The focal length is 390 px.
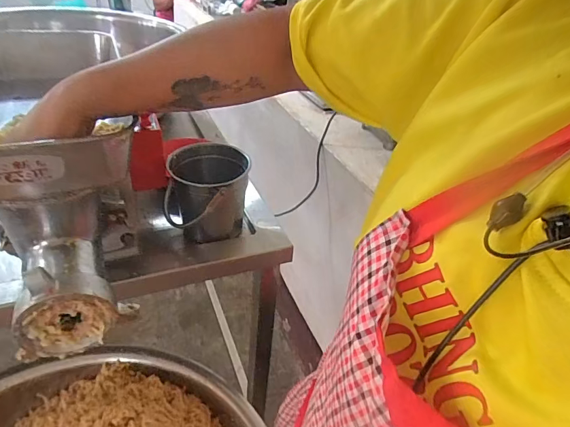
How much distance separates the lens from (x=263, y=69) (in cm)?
36.6

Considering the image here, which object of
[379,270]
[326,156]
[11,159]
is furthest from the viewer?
[326,156]

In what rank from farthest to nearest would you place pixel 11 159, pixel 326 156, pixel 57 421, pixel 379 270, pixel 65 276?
pixel 326 156
pixel 57 421
pixel 65 276
pixel 11 159
pixel 379 270

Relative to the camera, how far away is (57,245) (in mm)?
415

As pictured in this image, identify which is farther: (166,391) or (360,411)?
(166,391)

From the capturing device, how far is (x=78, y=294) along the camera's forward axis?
0.370 meters

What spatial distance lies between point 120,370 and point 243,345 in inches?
32.24

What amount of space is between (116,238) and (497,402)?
0.541m

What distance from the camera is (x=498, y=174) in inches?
7.83

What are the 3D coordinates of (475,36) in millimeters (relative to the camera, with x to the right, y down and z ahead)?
(114, -106, 234)

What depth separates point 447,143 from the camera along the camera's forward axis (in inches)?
9.48

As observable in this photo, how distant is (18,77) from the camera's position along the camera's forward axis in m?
0.595

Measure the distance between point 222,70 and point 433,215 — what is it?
0.234m

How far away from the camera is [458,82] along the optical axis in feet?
0.795

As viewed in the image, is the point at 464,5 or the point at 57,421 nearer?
the point at 464,5

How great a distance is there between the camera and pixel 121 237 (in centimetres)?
58.9

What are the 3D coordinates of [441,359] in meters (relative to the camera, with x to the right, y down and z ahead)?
(0.082, 0.076, 0.204)

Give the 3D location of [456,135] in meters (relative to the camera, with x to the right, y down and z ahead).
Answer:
(0.103, -0.047, 0.236)

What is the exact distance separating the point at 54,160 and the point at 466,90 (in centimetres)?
33.6

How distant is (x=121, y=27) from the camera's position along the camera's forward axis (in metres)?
1.226

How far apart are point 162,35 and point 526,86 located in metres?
1.283

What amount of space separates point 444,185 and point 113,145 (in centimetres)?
28.9

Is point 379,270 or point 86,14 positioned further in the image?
point 86,14
